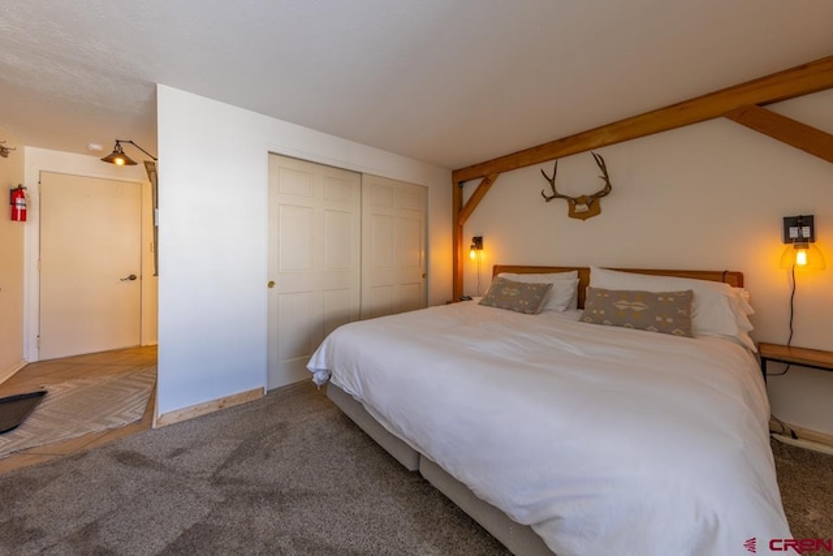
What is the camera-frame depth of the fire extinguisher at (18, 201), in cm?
311.5
